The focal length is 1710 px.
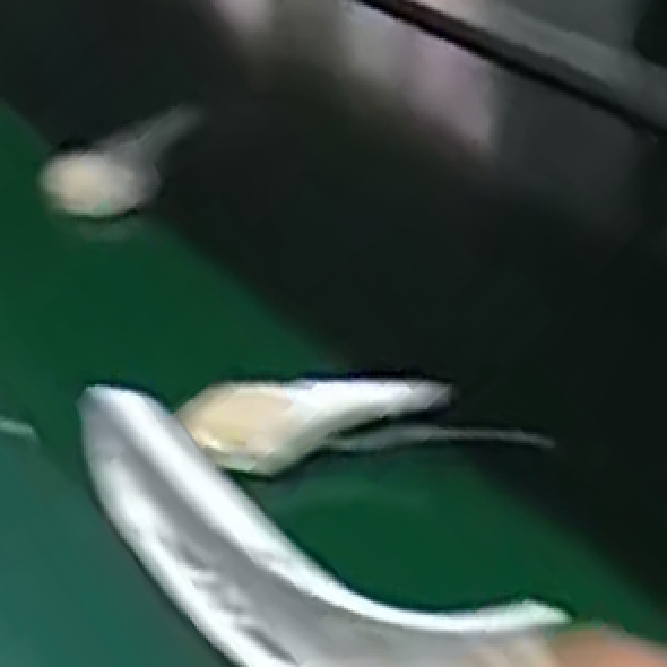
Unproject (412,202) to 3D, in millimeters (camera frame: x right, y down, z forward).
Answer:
(46, -77, 1012)

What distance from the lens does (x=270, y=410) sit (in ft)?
2.111

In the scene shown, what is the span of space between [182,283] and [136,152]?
82 millimetres

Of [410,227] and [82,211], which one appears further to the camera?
[410,227]

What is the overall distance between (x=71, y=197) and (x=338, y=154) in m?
0.165

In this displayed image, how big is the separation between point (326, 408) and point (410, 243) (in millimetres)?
386

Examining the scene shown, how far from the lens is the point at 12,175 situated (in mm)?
1098

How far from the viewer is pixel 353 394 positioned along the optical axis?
636 millimetres

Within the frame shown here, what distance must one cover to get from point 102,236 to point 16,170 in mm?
261

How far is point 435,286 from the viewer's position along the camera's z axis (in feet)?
3.435

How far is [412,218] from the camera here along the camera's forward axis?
1.010 metres

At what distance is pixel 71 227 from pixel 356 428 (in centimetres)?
26.8

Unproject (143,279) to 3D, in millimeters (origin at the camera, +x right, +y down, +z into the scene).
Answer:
(-99, -28, 890)

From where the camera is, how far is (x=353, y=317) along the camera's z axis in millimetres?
1014

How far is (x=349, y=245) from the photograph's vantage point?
3.244ft

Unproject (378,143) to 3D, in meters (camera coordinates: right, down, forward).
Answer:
(0.025, -0.106, 0.965)

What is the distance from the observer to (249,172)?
89.9 centimetres

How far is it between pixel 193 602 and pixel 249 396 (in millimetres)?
100

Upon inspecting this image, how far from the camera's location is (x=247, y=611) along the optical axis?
55.9 cm

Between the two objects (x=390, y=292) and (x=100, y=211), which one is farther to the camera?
(x=390, y=292)
